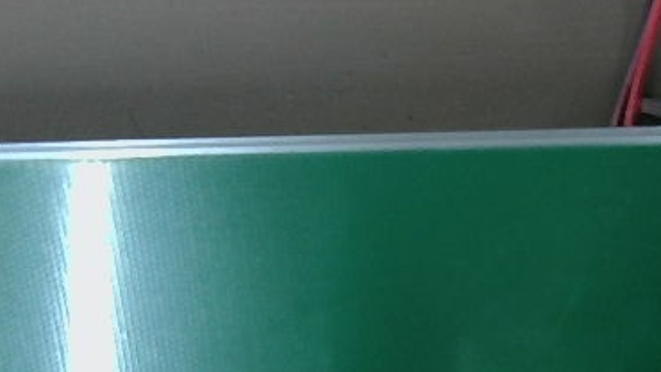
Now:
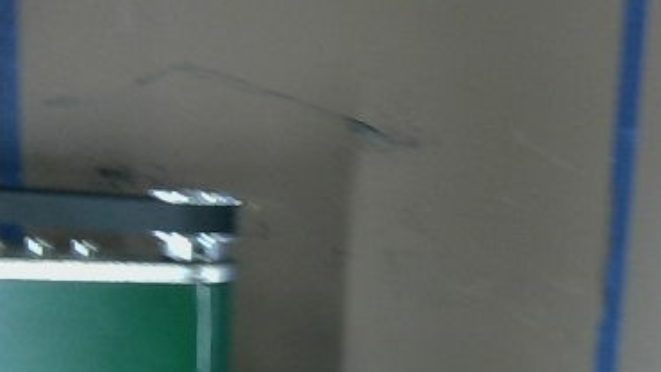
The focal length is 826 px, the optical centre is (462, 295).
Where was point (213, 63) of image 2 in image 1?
out of view
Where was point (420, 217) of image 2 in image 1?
out of view
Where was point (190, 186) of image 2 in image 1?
out of view
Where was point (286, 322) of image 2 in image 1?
out of view
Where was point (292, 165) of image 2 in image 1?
out of view
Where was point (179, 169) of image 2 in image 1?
out of view
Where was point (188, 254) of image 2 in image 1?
out of view
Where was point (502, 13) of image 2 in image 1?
out of view
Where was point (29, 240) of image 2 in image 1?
out of view
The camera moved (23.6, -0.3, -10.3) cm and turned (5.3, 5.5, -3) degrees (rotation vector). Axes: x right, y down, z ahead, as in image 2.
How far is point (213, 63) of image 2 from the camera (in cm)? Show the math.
In image 1: out of view, so can't triangulate
Depth by eye ≈ 31.6 cm
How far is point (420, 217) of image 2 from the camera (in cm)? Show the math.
In image 1: out of view, so can't triangulate
Depth by eye ≈ 33.6 cm
